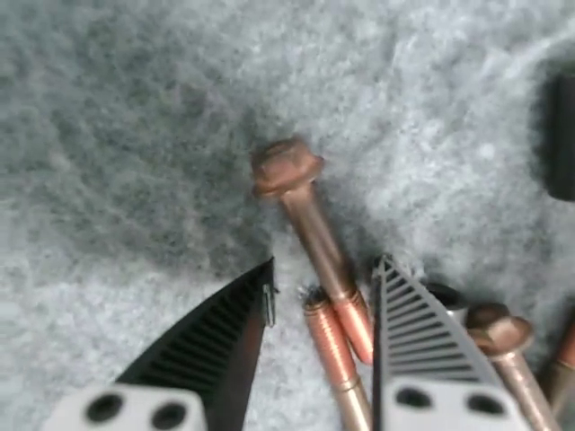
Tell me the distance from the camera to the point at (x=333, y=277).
11.2 cm.
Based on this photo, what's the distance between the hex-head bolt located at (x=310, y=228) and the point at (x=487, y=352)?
6.5 cm.
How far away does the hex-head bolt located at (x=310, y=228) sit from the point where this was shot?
10.7 cm.
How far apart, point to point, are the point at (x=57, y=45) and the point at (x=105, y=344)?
8.4 cm.
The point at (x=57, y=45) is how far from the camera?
10.1 cm.
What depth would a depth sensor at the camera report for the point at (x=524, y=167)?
11.7 cm.
